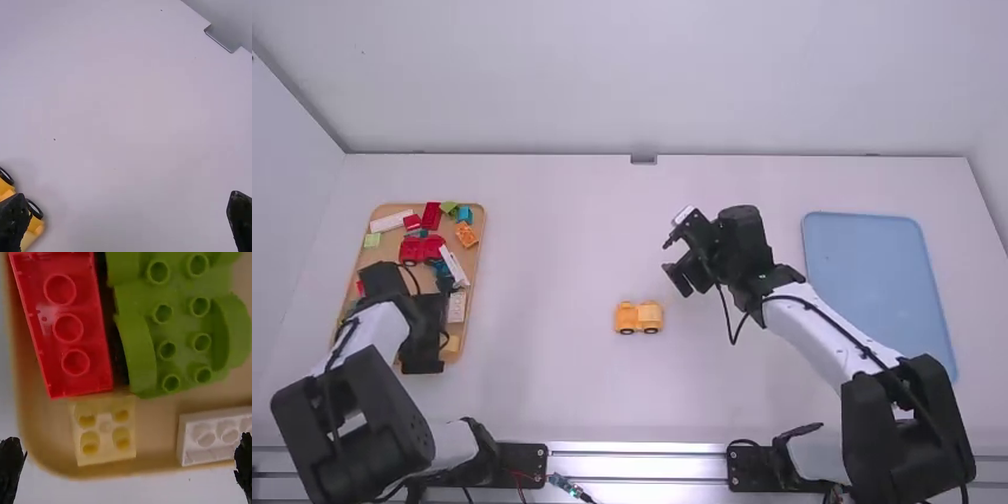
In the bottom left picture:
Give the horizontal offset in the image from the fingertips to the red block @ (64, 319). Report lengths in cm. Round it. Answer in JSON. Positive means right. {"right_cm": -3}
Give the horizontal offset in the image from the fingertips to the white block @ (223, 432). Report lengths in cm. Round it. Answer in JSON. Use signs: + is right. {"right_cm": 6}
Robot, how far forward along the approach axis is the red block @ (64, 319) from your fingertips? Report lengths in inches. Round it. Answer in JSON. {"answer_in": 1}
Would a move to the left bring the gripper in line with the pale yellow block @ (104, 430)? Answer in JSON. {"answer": true}
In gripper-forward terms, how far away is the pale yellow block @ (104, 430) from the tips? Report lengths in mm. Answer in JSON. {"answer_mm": 17}
